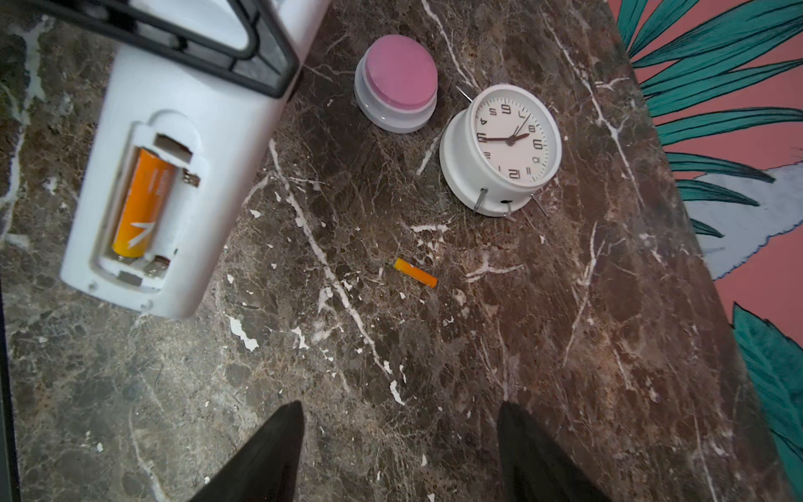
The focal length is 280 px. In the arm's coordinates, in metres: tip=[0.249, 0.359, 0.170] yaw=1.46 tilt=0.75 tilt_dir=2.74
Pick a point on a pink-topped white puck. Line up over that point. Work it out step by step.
Pink-topped white puck: pixel (400, 73)
Where the gripper would land: (346, 369)
Error right in the picture ≈ 0.036 m
Error up in the picture ≈ 0.250 m
Picture right, in the arm's axes = (cos(yaw), sin(yaw)) = (cos(1.46), sin(1.46)) = (0.111, 0.994)
Picture up, in the arm's axes = (-sin(yaw), cos(yaw)) = (-0.994, 0.111)
Move = error right · picture right + error up · picture up = 0.036 · (0.111, 0.994) + 0.250 · (-0.994, 0.111) = (-0.245, 0.064) m
Target = tip + move = (0.249, 0.359) + (-0.245, 0.064) = (0.004, 0.423) m
Length of the move = √((-0.245)² + 0.064²) = 0.253 m
Lined up to begin with (within 0.02 m)? 0.253 ≥ 0.02, so no
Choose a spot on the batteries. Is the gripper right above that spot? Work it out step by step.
Batteries: pixel (141, 204)
Where the gripper would land: (346, 369)
Error right in the picture ≈ -0.093 m
Error up in the picture ≈ 0.070 m
Picture right, in the arm's axes = (cos(yaw), sin(yaw)) = (cos(1.46), sin(1.46)) = (0.111, 0.994)
Picture up, in the arm's axes = (-sin(yaw), cos(yaw)) = (-0.994, 0.111)
Move = error right · picture right + error up · picture up = -0.093 · (0.111, 0.994) + 0.070 · (-0.994, 0.111) = (-0.080, -0.085) m
Target = tip + move = (0.249, 0.359) + (-0.080, -0.085) = (0.169, 0.274) m
Length of the move = √((-0.080)² + (-0.085)²) = 0.117 m
Lined up (within 0.02 m)? 0.117 ≥ 0.02, so no
